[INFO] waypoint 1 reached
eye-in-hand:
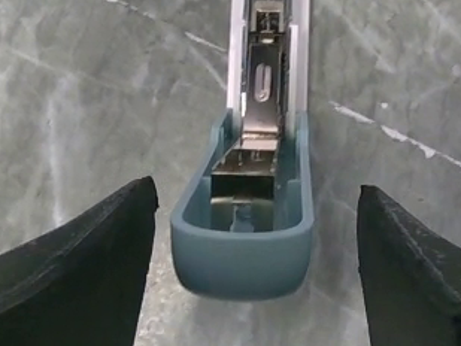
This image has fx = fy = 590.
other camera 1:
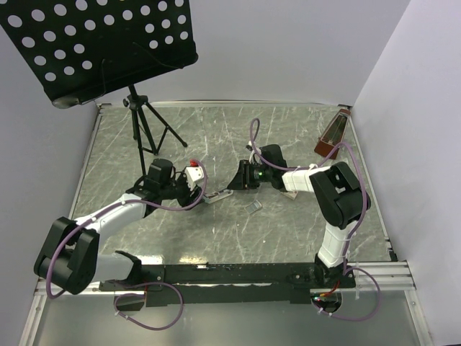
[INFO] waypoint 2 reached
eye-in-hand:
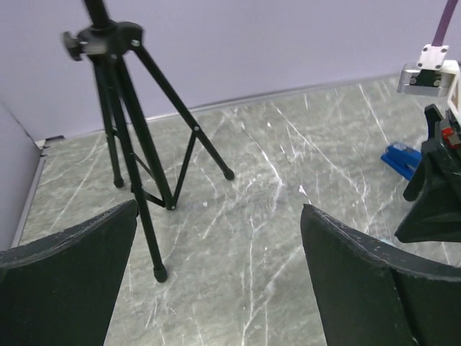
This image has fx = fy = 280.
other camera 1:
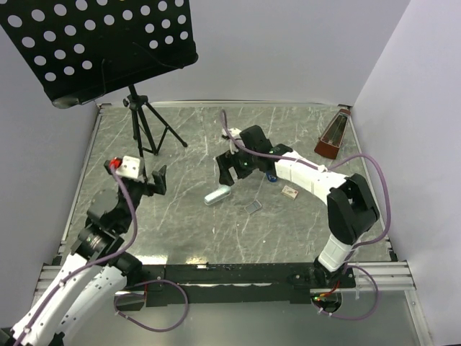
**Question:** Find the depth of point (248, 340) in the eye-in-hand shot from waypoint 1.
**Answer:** 0.221 metres

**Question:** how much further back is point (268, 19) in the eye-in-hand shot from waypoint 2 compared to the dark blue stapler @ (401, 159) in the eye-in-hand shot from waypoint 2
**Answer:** 0.089 metres

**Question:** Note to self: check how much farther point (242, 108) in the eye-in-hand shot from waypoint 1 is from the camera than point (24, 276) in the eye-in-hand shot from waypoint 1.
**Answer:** 0.098 metres

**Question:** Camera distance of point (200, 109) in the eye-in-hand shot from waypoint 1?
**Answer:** 0.227 metres

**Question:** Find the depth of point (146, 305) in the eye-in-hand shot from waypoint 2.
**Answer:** 0.397 metres

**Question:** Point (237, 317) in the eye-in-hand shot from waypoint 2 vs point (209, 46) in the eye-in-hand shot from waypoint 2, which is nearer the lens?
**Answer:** Point (237, 317) in the eye-in-hand shot from waypoint 2

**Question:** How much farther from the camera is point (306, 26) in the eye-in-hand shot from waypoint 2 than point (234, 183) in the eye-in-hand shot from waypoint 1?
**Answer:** 0.490 metres

